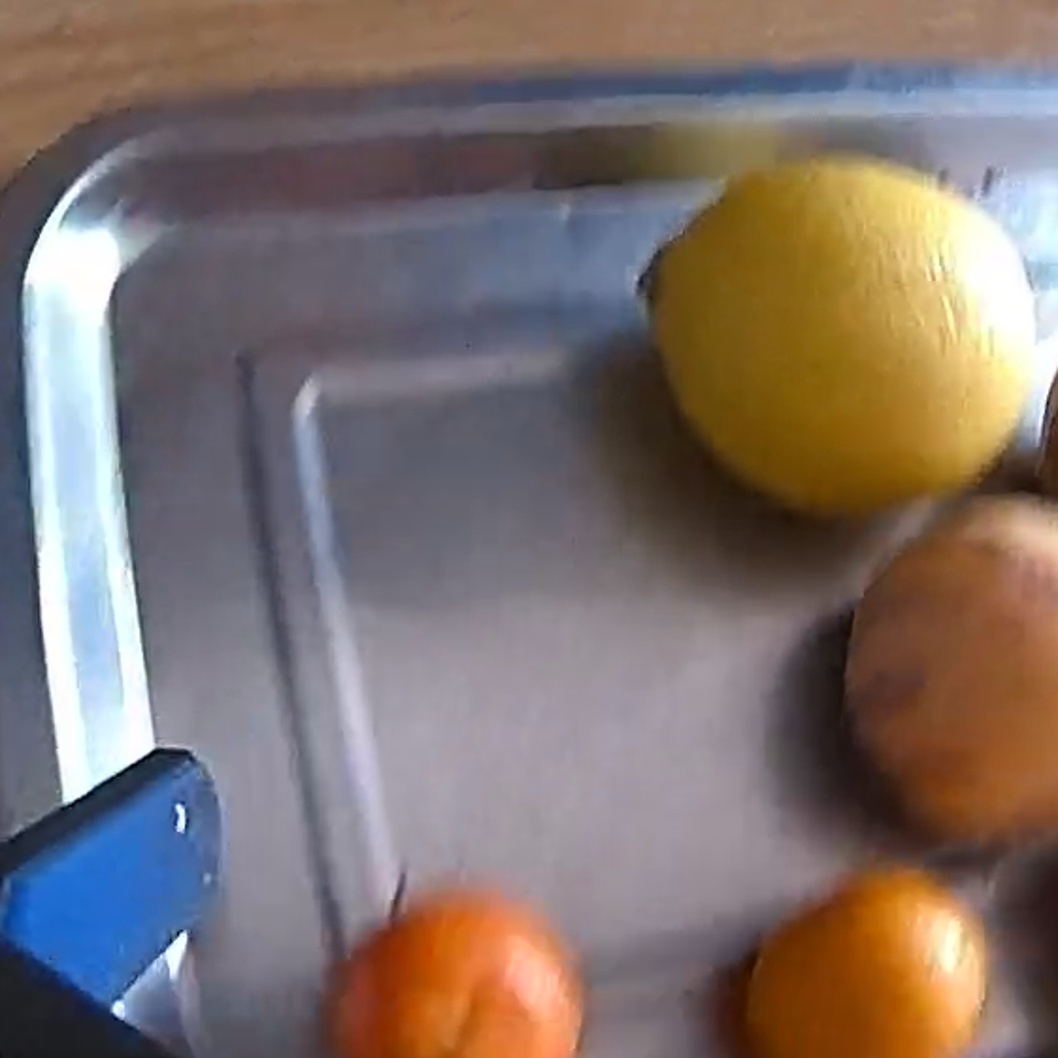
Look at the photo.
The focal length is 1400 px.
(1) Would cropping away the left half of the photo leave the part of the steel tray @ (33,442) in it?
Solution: no
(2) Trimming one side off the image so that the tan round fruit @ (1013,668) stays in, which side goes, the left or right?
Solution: left
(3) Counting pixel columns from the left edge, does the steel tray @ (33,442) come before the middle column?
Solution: yes
